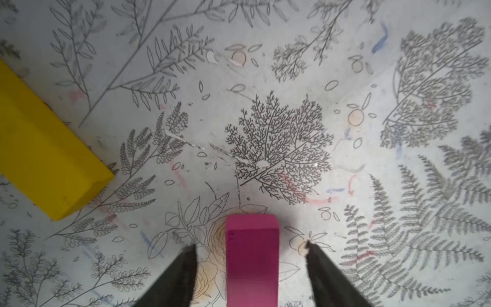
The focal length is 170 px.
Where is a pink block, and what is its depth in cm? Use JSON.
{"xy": [252, 260], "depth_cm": 8.6}
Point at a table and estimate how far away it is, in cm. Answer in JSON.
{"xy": [372, 79], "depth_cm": 9.3}
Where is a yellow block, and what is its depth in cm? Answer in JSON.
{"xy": [44, 149], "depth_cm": 7.7}
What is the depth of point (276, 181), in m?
0.101
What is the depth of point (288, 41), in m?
0.088
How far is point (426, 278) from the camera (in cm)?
11.9
